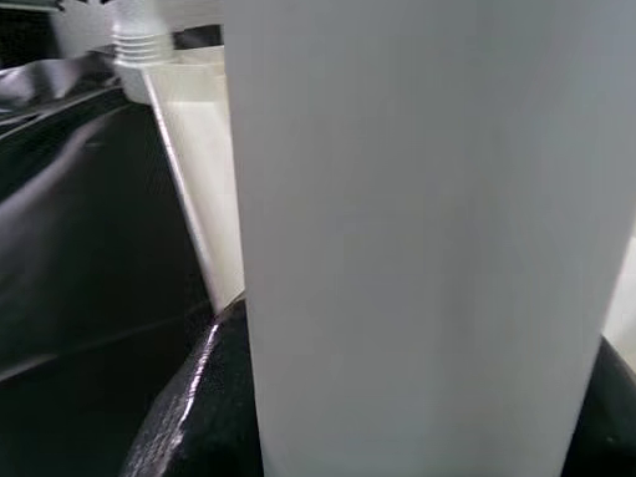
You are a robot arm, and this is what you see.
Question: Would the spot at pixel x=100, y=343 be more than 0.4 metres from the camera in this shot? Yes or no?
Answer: No

